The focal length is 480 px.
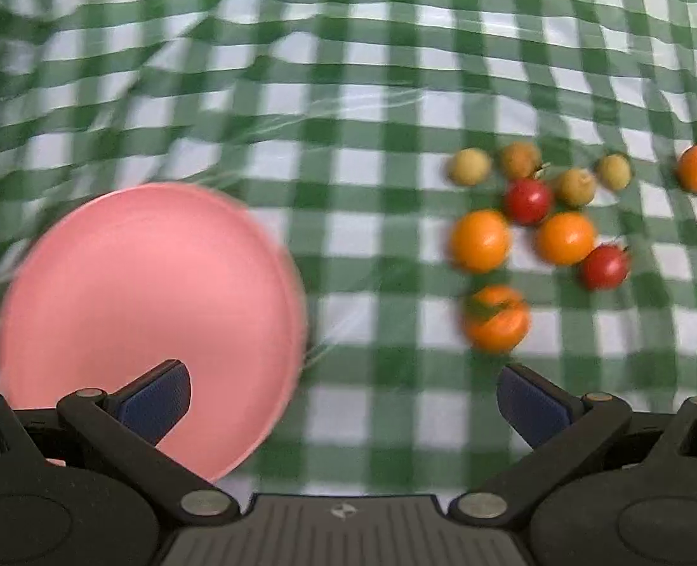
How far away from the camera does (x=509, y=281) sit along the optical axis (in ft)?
0.969

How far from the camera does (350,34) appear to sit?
0.370m

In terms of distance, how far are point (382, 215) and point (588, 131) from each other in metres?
0.193

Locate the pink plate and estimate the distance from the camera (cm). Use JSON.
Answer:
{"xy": [138, 310], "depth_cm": 27.8}

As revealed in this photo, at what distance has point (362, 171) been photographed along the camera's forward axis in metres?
0.327

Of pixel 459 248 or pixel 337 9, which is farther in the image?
pixel 337 9

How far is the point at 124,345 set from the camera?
269 mm

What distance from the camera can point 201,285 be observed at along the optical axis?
28.5 centimetres

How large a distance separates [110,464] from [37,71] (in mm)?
425

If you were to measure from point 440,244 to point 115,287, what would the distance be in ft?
0.704

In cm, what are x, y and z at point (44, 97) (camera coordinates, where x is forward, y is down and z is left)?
(33.2, -16.0, 27.1)

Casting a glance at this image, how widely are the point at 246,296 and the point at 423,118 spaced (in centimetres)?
18.8

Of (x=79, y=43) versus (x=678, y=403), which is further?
(x=79, y=43)

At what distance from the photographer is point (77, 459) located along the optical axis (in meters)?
0.082

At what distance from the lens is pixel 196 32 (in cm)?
35.5

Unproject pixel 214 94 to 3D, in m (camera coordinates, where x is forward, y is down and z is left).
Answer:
(0.344, -0.149, 0.107)

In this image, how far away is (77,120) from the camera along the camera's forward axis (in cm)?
33.1

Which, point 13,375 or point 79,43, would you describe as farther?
point 79,43
